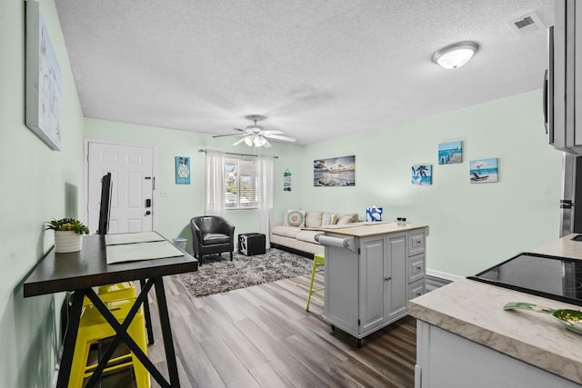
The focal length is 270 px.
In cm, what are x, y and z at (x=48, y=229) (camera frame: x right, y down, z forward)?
(-139, 20, 154)

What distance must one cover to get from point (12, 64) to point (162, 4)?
42.3 inches

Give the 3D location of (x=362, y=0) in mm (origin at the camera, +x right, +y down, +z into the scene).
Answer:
(458, -1243, 1724)

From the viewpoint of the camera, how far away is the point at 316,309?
113 inches

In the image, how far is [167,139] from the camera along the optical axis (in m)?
5.04

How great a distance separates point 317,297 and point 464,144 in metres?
2.95

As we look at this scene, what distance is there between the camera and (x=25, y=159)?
1170 millimetres

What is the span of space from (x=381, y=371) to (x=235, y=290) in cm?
207

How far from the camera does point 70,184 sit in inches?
105

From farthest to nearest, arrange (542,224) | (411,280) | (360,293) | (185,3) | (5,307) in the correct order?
(542,224) → (411,280) → (360,293) → (185,3) → (5,307)

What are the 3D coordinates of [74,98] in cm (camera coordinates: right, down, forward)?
(-236, -104, 292)

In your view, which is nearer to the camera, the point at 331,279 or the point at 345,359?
the point at 345,359

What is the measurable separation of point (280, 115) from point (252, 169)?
2061 millimetres

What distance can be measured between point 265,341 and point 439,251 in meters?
3.02

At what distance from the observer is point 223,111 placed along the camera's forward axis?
394cm

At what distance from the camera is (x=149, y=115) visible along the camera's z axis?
422 centimetres

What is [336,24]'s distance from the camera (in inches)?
77.6

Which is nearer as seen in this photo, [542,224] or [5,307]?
[5,307]

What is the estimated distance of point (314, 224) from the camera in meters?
5.97

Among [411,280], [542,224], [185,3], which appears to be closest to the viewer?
[185,3]

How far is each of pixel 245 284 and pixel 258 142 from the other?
7.08 ft

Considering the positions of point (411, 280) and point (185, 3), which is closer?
point (185, 3)

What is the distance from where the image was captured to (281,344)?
87.9 inches
